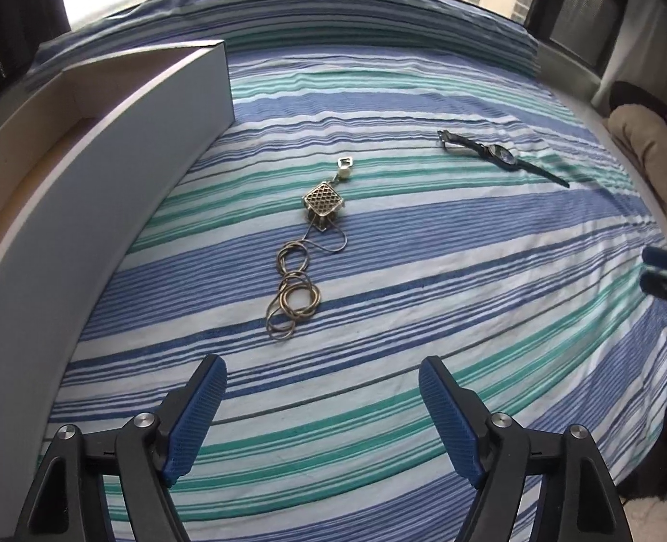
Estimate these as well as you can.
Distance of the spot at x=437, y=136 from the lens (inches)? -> 11.4in
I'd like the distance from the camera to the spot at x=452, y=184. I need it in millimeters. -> 252mm
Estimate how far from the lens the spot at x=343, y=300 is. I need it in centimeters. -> 18.7cm
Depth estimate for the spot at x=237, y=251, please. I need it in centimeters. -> 19.7cm
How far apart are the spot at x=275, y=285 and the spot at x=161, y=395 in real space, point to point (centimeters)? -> 10.1cm
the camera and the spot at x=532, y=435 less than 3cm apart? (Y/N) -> N
